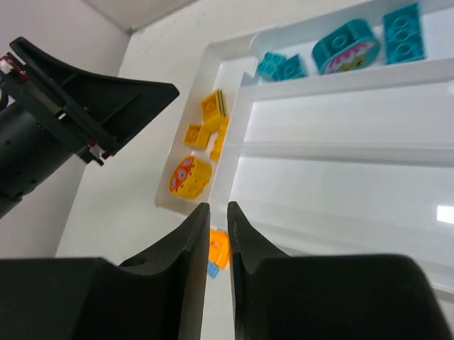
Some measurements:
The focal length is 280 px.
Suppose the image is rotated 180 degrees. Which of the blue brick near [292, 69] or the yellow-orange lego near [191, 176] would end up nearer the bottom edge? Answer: the blue brick
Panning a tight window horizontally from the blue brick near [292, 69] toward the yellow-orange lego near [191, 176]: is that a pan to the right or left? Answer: left
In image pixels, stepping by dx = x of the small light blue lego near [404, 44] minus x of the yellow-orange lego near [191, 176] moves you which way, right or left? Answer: right
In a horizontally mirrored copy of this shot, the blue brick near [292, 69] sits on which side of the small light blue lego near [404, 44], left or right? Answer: right
